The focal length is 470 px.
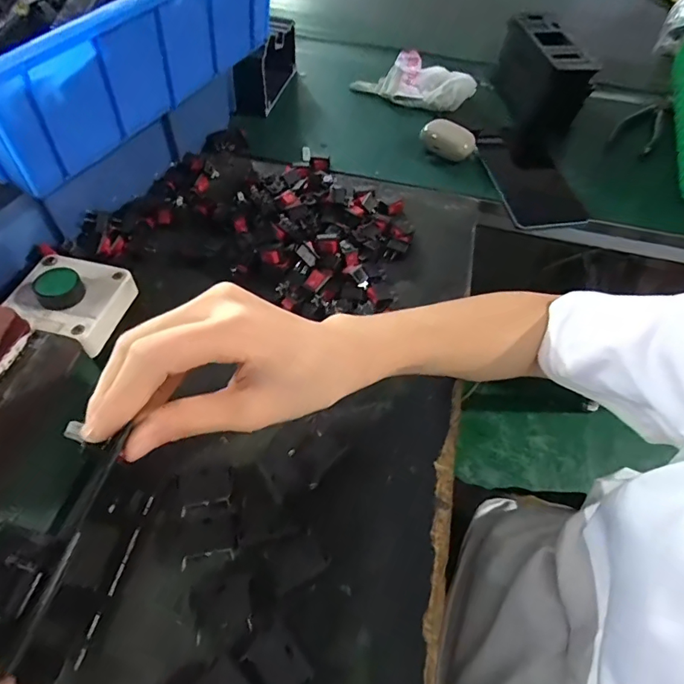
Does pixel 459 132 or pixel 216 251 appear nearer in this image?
pixel 216 251

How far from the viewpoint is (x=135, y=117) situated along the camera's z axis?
34.3cm

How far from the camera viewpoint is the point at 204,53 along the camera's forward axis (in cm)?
37.4

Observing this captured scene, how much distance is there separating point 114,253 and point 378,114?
0.344 meters

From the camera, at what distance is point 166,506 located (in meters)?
0.295

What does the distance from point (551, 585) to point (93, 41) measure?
49.6 cm

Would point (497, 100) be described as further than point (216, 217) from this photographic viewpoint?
Yes

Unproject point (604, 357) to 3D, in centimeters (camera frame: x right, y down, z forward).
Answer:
(16.4, 1.0, 29.1)

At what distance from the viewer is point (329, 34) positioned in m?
0.688

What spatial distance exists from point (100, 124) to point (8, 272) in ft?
0.431

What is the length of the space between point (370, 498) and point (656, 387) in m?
0.186

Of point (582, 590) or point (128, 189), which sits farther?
point (128, 189)

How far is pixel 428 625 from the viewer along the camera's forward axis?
0.265m

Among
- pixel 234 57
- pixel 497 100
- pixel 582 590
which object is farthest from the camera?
pixel 497 100

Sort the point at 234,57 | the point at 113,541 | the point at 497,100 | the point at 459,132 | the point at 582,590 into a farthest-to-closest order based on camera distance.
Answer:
the point at 497,100 > the point at 459,132 > the point at 234,57 > the point at 582,590 > the point at 113,541

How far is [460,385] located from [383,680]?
190 millimetres

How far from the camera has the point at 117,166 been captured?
1.391 feet

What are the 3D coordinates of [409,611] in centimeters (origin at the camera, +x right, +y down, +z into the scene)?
(3.9, 15.6, 27.0)

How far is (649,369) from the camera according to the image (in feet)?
0.882

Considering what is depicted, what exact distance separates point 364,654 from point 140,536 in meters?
0.149

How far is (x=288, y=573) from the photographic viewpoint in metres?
0.273

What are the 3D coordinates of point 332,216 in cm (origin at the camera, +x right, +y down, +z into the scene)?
(-0.8, -11.4, 42.3)

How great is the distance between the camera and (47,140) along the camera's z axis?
29.0 cm
